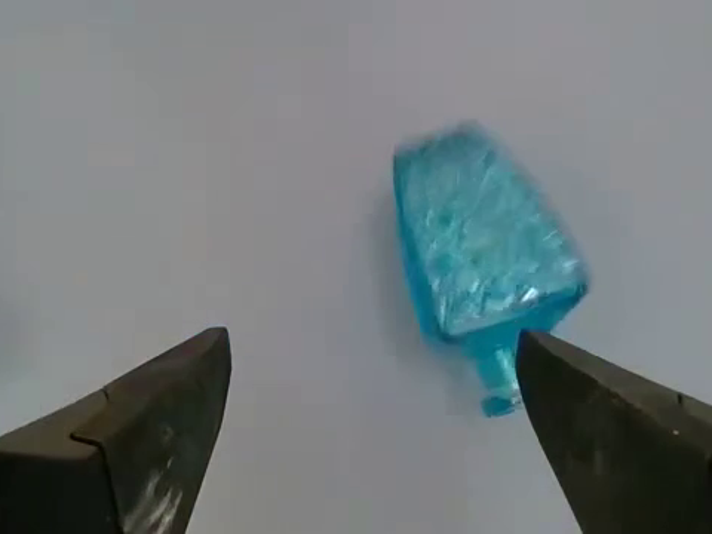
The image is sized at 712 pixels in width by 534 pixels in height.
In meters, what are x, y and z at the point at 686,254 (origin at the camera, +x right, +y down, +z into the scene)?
(0.175, -0.007, 0.260)

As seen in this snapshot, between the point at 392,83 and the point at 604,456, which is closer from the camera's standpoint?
the point at 604,456

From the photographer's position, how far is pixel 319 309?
270 mm

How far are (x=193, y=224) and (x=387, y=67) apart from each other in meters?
0.15

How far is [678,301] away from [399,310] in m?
0.14

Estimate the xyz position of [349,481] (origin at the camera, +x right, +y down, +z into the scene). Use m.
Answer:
(-0.004, 0.113, 0.249)

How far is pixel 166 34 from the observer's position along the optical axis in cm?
31.6

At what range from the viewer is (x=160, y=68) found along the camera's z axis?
311mm

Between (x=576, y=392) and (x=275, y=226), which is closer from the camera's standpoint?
(x=576, y=392)

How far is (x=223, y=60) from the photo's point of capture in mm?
309

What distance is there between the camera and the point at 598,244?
0.27 meters

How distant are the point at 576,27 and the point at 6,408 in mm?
413

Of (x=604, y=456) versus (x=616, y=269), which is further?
(x=616, y=269)

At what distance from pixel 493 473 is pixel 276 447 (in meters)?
0.11

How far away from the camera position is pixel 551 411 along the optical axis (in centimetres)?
9.2

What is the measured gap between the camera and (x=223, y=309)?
0.28 meters

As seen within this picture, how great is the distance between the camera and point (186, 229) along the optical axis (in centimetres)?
28.7
